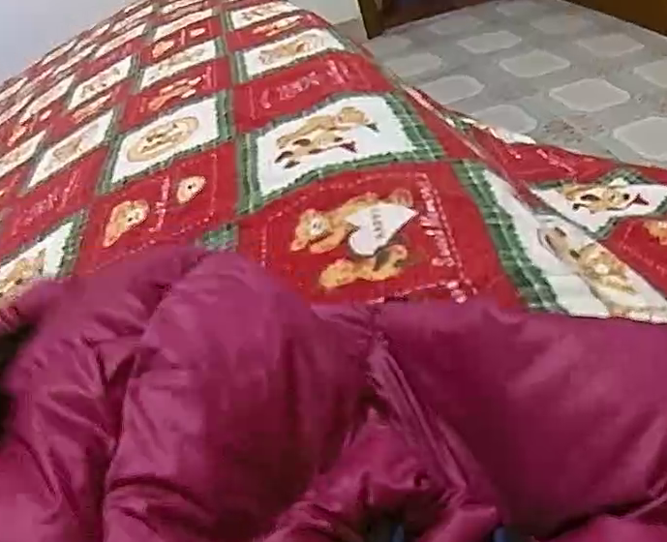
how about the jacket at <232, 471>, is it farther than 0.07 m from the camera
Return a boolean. True
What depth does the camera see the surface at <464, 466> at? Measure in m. From where the picture was taken, the surface at <464, 466> is about 0.108 m away.
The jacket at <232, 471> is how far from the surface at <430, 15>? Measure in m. The distance from the surface at <430, 15> to the jacket at <232, 471> is 2.365 m.
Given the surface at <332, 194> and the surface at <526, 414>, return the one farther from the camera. Of the surface at <332, 194> and the surface at <526, 414>, the more remote from the camera is the surface at <332, 194>.
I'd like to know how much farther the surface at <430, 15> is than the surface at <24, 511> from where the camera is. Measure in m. The surface at <430, 15> sits deeper in the scene than the surface at <24, 511>, by 2.082 m.
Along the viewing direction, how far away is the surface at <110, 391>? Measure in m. Judging by eye, the surface at <110, 391> is 0.123 m from the camera.
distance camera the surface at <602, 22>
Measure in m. In this image, the depth of the surface at <602, 22> is roughly 1.780 m.
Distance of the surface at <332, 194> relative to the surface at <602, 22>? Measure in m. The surface at <602, 22> and the surface at <332, 194> are 1.959 m apart.
